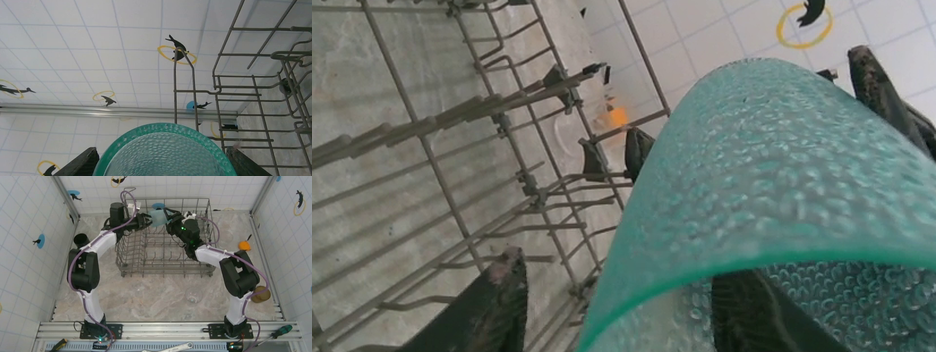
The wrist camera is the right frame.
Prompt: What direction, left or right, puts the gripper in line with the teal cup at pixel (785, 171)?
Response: right

